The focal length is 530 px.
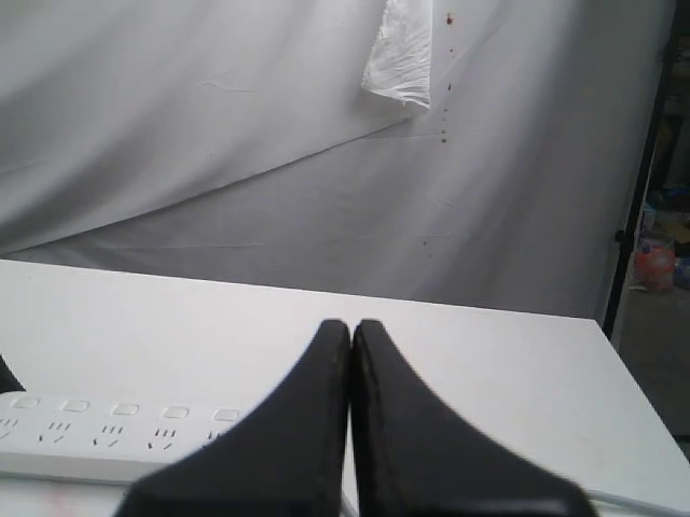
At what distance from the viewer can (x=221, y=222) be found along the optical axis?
1288mm

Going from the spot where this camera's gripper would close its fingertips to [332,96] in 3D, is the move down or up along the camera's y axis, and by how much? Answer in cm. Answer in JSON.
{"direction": "up", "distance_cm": 34.4}

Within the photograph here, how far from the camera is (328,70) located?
1151 millimetres

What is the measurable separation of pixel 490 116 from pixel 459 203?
0.206 m

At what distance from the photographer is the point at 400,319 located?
0.691 metres

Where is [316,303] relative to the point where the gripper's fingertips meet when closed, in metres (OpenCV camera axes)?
(-0.039, 0.056, 0.598)

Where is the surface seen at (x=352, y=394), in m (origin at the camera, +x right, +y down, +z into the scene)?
(0.001, 0.031, 0.103)

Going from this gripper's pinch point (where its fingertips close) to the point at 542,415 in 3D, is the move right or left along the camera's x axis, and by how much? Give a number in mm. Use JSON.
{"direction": "right", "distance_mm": 193}

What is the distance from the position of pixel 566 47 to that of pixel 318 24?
522 millimetres

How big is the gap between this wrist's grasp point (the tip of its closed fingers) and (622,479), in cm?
43.9

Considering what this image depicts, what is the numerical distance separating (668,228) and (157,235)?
108.94 inches

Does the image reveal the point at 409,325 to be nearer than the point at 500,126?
Yes

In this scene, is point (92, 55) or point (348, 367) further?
point (92, 55)

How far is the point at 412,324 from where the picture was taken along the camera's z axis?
0.680m

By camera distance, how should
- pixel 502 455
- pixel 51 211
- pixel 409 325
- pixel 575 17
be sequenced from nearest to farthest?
pixel 502 455 < pixel 409 325 < pixel 575 17 < pixel 51 211

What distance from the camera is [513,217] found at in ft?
4.140

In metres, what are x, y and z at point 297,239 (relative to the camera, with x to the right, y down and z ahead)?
(-0.116, 0.007, 1.299)

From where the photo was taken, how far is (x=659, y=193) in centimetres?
318.6

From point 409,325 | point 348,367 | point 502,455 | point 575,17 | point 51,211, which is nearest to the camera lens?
point 502,455

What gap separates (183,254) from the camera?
132.1 centimetres

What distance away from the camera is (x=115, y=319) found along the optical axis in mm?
646

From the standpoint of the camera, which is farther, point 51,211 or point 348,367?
point 51,211

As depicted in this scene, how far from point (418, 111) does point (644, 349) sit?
5.205ft

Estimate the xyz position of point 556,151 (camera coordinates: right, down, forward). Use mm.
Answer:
(478, -193, 1203)

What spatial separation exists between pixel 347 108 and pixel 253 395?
0.796 meters

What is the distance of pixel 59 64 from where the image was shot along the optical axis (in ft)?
3.781

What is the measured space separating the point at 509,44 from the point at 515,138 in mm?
200
